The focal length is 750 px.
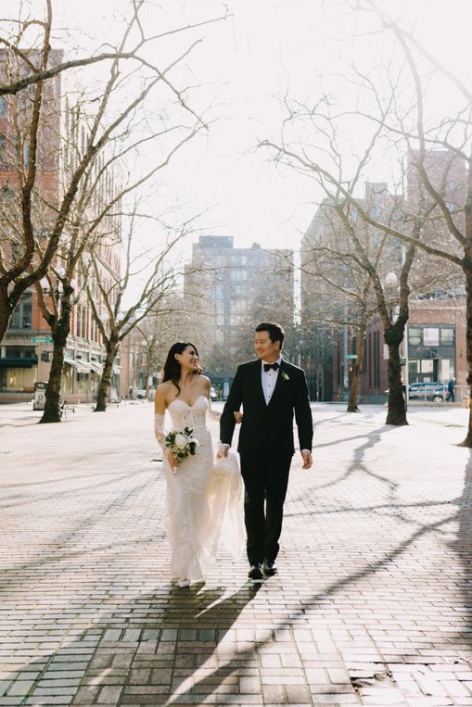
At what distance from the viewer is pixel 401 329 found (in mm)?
24792

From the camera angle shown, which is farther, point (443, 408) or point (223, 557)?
point (443, 408)

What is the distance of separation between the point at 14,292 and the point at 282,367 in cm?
1365

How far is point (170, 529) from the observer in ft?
18.4

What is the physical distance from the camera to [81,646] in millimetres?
4314

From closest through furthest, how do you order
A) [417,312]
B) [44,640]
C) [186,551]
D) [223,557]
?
[44,640], [186,551], [223,557], [417,312]

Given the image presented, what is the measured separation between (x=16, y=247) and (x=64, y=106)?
13.2 m

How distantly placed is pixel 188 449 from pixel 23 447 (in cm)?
1292

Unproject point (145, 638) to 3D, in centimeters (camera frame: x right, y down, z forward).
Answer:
(-53, 165, 442)

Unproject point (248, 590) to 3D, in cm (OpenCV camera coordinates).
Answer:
(9, 172, 550)

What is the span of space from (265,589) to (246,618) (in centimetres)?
72

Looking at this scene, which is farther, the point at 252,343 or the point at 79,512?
the point at 252,343

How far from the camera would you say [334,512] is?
8675 millimetres

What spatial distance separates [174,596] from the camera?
533 cm

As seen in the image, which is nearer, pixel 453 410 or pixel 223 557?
pixel 223 557

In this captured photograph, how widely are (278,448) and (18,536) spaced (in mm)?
3162

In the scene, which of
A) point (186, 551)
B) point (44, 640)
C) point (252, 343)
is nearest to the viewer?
point (44, 640)

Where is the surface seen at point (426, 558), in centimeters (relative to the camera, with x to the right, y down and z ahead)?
(163, 175, 647)

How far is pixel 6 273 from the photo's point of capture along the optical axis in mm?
17775

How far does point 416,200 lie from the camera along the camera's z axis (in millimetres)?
26998

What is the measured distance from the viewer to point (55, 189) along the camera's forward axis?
3838cm

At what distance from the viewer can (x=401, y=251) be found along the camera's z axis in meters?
33.1

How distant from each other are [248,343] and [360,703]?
2772 inches
